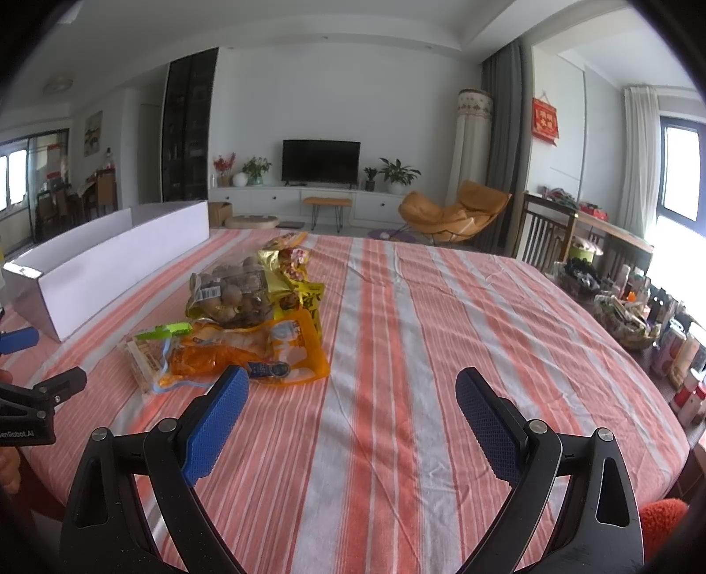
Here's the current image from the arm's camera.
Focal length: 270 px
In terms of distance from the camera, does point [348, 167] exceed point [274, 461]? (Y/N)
Y

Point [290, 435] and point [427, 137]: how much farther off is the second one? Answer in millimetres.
2341 millimeters

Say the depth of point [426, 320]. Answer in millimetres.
359 millimeters

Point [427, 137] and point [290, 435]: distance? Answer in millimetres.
3074 millimeters

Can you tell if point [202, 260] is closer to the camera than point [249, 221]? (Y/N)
Y

